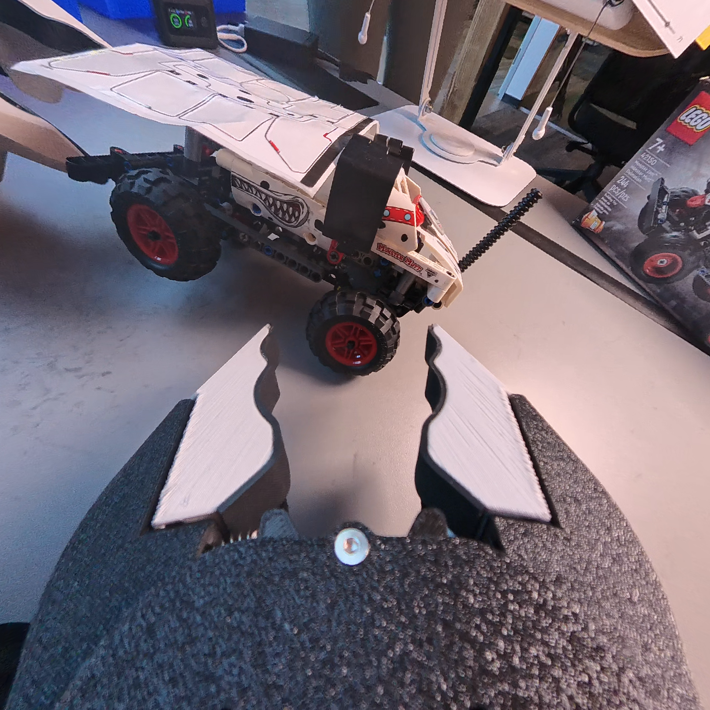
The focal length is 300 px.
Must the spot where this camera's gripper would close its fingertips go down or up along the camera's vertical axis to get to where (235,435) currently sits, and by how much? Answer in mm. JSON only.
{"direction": "down", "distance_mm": 35}

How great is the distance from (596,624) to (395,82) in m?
1.43

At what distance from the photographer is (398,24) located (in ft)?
2.28

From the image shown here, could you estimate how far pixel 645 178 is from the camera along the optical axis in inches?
11.70

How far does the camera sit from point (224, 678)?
1.52 inches

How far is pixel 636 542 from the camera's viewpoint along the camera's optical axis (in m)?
0.06

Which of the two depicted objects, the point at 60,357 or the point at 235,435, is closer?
the point at 235,435

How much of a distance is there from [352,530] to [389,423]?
127mm

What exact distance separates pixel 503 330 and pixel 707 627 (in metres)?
0.20

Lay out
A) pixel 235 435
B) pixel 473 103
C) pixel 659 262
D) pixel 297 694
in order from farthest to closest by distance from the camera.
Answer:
1. pixel 473 103
2. pixel 659 262
3. pixel 235 435
4. pixel 297 694

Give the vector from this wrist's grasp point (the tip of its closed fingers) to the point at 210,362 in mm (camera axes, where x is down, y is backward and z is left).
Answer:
(19, -30, 89)

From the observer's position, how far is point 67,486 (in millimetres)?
137

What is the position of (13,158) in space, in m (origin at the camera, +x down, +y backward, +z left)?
(-0.159, -0.241, 0.277)

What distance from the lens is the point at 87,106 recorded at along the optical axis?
29.9cm

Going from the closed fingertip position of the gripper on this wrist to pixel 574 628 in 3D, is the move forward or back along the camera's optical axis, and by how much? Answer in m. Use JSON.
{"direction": "back", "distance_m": 0.110}

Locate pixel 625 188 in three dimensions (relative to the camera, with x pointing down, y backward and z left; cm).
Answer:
(-17.5, -31.3, -28.5)

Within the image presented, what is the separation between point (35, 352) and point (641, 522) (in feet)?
1.21

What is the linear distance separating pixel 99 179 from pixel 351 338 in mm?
161

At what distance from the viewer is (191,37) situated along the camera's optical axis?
41.4 centimetres

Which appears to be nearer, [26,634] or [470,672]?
[470,672]

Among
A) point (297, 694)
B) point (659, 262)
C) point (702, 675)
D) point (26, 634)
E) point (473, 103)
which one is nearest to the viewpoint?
point (297, 694)

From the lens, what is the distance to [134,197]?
0.15m

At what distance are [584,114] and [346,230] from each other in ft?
7.57

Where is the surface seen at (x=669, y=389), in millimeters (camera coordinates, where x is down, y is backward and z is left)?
(29, -248, -262)

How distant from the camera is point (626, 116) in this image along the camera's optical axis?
5.140ft

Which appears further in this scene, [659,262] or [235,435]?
[659,262]

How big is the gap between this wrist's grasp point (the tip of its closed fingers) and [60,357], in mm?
166
